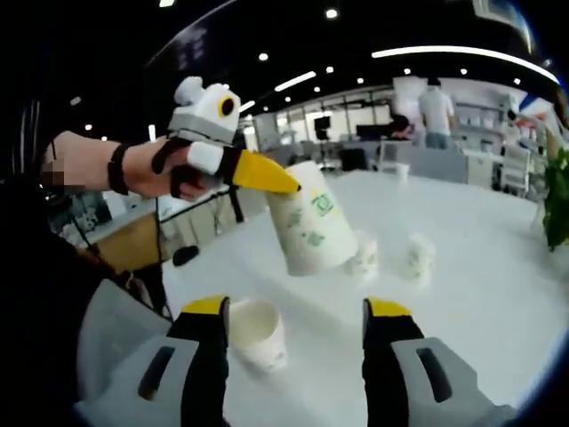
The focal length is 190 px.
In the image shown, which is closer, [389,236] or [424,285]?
[424,285]

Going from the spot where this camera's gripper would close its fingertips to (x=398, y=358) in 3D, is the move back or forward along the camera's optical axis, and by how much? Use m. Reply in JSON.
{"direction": "back", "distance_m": 0.082}

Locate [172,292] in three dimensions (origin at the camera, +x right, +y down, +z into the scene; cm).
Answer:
(-30.2, 18.8, 37.2)

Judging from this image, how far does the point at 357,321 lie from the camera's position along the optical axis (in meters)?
0.25

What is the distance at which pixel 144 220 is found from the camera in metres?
1.34

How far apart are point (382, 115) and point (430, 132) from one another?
11.194 feet

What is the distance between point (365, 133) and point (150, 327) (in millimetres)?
5430

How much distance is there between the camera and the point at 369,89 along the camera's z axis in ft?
13.86

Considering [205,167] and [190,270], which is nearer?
[205,167]

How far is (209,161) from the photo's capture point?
132mm

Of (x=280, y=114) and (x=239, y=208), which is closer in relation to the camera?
(x=239, y=208)

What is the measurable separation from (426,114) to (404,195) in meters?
1.86

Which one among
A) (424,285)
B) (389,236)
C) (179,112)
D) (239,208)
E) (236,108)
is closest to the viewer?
(179,112)

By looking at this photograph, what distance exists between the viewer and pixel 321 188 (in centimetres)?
14.1

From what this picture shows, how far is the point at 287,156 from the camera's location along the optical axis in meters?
5.27

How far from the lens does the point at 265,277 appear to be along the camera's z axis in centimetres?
39.4

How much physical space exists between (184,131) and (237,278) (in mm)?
341

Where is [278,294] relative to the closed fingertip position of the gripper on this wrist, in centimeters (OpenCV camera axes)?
(-4.1, 9.2, 21.2)

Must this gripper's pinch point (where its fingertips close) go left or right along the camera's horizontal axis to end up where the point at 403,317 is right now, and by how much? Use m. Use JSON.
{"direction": "right", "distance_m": 0.045}

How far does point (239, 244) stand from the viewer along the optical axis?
21.67 inches

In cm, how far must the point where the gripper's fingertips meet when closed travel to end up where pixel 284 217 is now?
6.0

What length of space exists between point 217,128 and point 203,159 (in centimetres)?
7.5

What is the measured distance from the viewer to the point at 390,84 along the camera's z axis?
12.463 ft

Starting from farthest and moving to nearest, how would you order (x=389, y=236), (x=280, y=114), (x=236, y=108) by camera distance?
(x=280, y=114), (x=389, y=236), (x=236, y=108)

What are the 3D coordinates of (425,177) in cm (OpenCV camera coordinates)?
(75.5, -22.7, 88.4)

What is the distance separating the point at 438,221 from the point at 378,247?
24.9 cm

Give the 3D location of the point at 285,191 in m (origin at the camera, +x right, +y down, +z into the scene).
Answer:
(-0.006, -0.018, 0.133)
